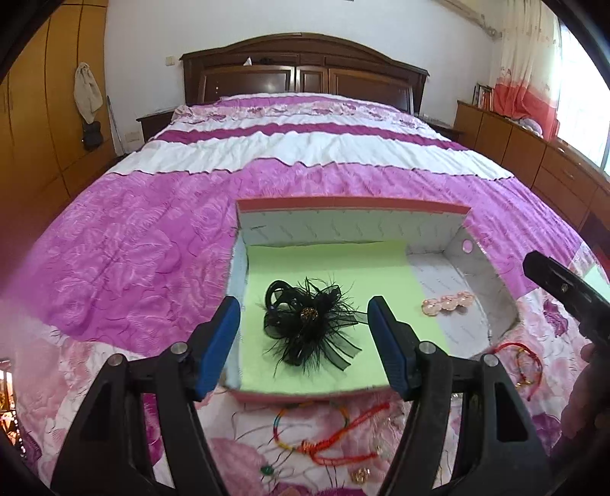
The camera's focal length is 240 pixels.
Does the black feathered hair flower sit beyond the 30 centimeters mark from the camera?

no

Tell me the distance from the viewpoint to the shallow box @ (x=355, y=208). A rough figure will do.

~23 centimeters

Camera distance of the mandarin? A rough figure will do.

not in this picture

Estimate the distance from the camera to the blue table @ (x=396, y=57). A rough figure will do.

no blue table visible

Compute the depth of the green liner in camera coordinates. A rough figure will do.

~26 centimeters

